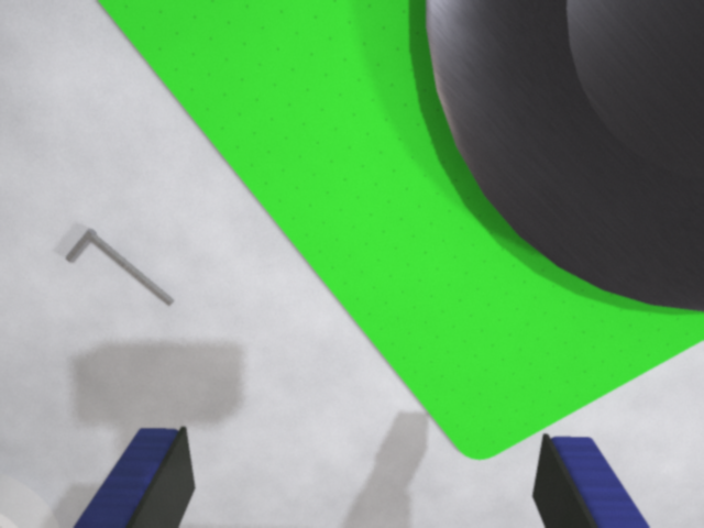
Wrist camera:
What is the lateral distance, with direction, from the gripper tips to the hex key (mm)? Left: 115 mm
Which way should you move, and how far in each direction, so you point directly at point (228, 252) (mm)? Left: 65 mm, up: 26 mm
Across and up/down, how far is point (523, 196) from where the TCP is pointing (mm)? Right: 65 mm, up: 57 mm
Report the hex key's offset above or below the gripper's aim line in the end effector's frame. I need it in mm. Up: 24 mm
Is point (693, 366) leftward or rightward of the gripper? Right
